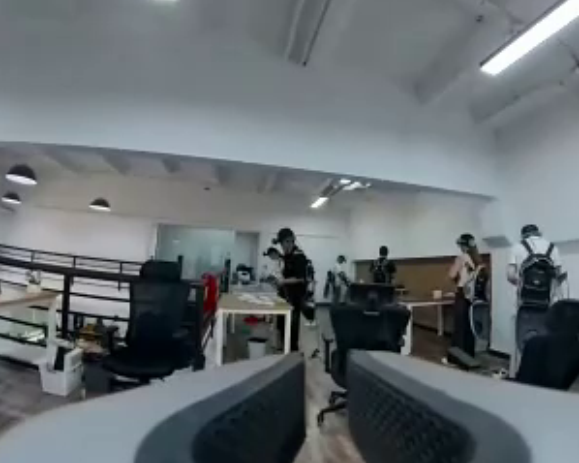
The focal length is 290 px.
Input: Camera-to-pixel <188, 140> range?
Output: About 8.8 feet from the camera.
Input: Camera-to-pixel <430, 343> range?
Output: About 13.3 feet from the camera.
Input: Camera-to-pixel <380, 289> range?
Output: About 5.7 feet from the camera.
Input: Camera-to-pixel <60, 126> range?
Output: About 8.0 feet from the camera.
